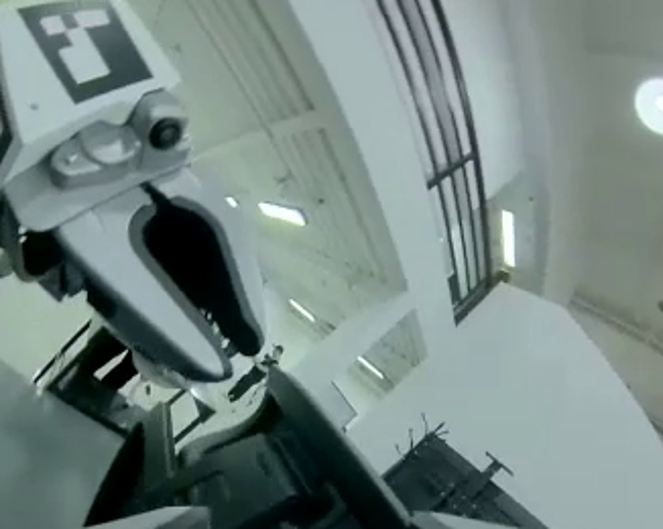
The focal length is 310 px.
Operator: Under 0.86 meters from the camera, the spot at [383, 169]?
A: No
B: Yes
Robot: A
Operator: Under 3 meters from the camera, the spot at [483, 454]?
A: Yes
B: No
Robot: A
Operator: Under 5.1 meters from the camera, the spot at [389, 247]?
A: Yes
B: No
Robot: A
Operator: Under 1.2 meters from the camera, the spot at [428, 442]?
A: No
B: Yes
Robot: A
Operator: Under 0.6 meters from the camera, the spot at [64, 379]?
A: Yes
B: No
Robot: B
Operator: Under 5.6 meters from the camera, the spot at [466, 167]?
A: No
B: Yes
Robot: B
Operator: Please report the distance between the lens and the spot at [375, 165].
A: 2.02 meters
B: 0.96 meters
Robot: A
